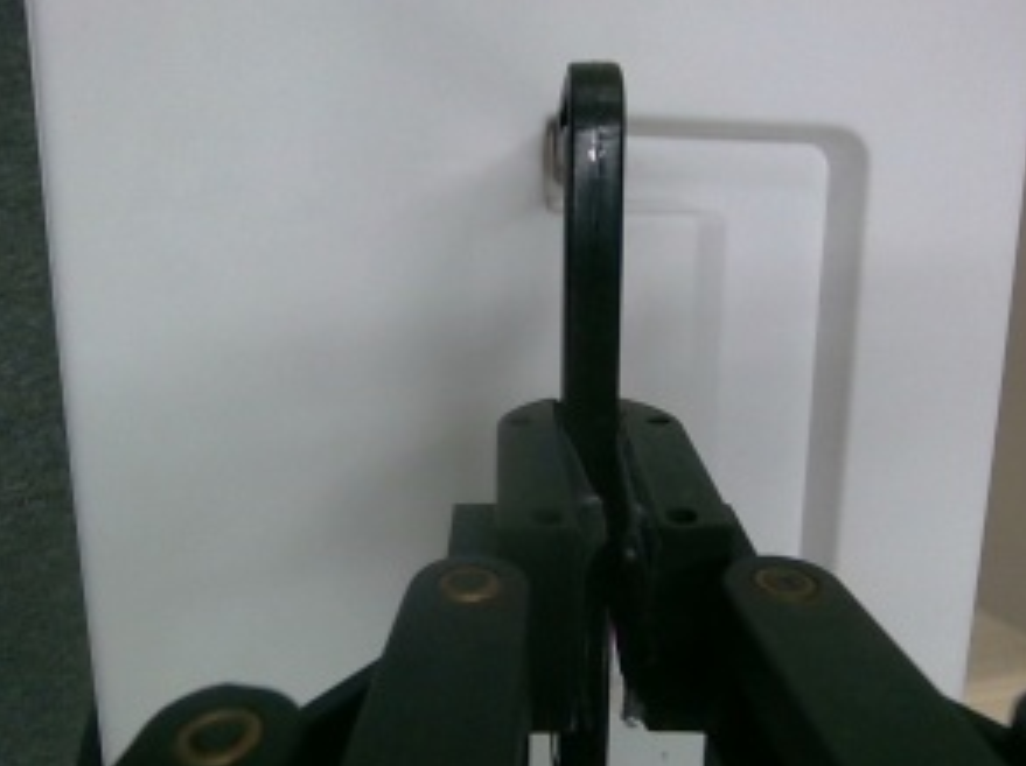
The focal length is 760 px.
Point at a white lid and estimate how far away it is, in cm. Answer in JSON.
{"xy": [295, 260], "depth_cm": 16.6}
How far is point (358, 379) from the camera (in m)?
0.173
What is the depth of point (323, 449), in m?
0.175
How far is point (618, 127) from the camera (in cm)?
8.7
